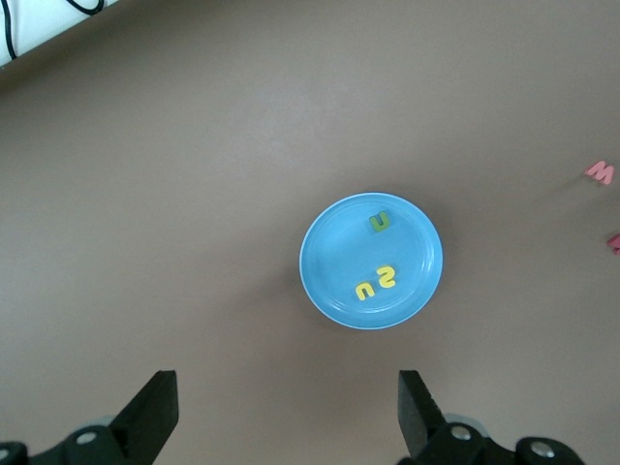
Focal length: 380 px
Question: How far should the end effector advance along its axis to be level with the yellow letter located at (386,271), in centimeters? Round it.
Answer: 37 cm

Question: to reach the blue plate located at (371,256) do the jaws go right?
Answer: yep

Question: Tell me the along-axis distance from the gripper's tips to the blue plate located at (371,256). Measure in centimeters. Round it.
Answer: 37 cm

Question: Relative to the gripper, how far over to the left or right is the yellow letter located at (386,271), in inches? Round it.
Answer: right by 4 in

